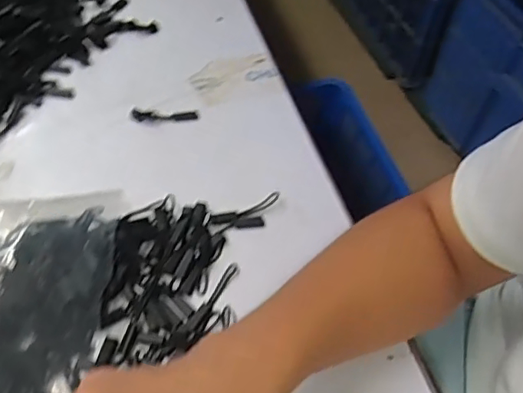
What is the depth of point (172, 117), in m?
0.514
